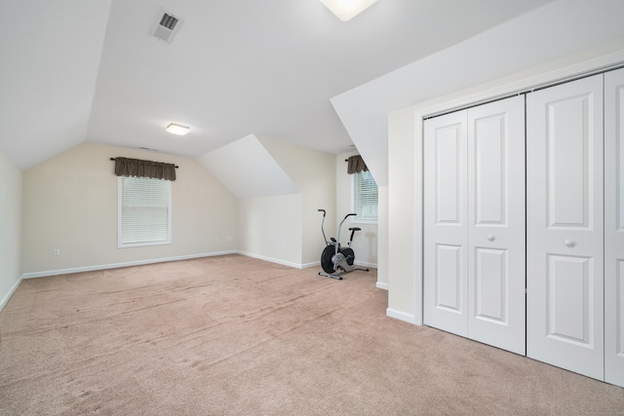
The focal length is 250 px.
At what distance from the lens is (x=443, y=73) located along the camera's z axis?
2299 mm

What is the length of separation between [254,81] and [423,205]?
2224 millimetres

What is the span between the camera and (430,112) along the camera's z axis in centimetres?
254

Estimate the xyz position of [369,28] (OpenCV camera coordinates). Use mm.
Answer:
(431, -1356, 1892)

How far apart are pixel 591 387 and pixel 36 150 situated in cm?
652

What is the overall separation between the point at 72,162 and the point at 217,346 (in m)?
5.01

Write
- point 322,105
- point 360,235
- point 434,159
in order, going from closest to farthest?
1. point 434,159
2. point 322,105
3. point 360,235

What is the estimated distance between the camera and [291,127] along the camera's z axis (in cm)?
408

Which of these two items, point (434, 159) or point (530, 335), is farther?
point (434, 159)

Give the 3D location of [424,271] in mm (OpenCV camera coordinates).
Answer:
(1173, 660, 2607)

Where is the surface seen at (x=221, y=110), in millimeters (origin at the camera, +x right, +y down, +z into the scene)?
(-1241, -1341, 3443)

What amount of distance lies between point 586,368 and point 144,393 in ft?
9.97

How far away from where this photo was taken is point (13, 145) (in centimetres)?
299

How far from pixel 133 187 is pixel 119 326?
3.87 m

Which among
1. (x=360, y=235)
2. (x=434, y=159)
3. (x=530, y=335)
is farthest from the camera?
(x=360, y=235)

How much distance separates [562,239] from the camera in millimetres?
1891

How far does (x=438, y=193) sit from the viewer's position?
2520mm

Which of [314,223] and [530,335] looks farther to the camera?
[314,223]

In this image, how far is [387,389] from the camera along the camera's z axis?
1.66m

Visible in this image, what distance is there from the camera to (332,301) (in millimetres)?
3279

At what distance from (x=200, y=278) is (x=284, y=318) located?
235 centimetres

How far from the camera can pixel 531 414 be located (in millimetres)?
1446

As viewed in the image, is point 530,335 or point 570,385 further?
point 530,335
